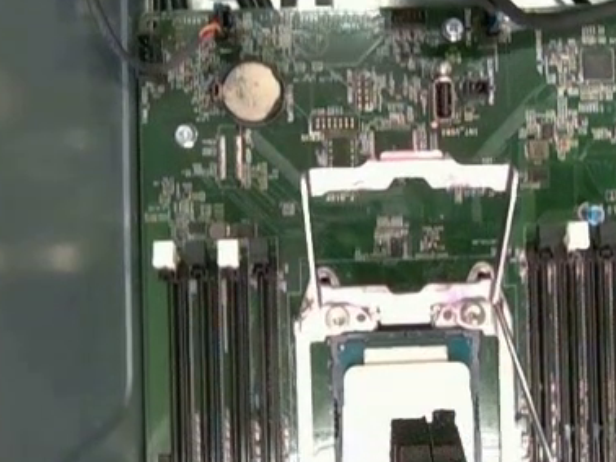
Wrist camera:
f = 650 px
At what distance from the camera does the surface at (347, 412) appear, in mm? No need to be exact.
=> 223 millimetres.
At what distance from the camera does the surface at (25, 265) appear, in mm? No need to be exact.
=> 164 millimetres.
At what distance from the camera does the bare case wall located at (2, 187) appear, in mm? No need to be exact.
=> 153 millimetres.
